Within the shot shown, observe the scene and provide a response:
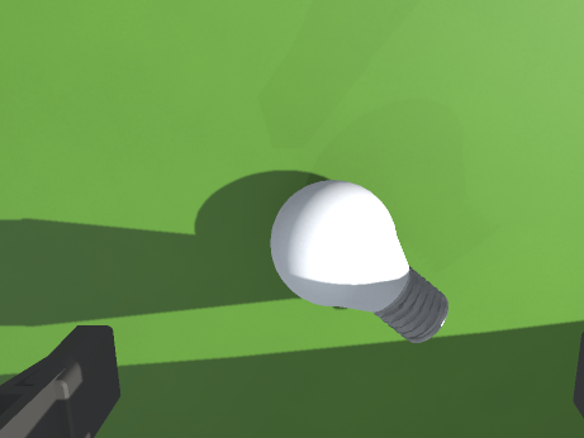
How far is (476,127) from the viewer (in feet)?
0.483

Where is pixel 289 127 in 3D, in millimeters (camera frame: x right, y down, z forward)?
(-1, -24, 150)

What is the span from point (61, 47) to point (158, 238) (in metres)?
0.058

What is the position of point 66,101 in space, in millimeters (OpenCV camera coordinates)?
(-58, -30, 149)

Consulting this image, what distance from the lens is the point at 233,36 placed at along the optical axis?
13.9cm

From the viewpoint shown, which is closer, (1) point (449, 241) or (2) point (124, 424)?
(1) point (449, 241)

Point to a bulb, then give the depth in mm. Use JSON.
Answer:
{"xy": [352, 258], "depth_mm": 132}

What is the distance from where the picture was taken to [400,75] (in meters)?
0.141

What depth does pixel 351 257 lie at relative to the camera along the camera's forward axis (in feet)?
0.433

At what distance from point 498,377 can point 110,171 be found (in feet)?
0.467

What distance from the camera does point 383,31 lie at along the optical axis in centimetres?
13.6

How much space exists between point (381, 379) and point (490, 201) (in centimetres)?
7.4

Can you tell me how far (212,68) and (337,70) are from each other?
0.032m

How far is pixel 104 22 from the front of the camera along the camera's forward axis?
0.455 ft

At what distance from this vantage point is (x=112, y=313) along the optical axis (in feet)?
0.603

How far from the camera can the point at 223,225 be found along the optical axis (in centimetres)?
16.6

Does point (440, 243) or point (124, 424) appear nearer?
point (440, 243)
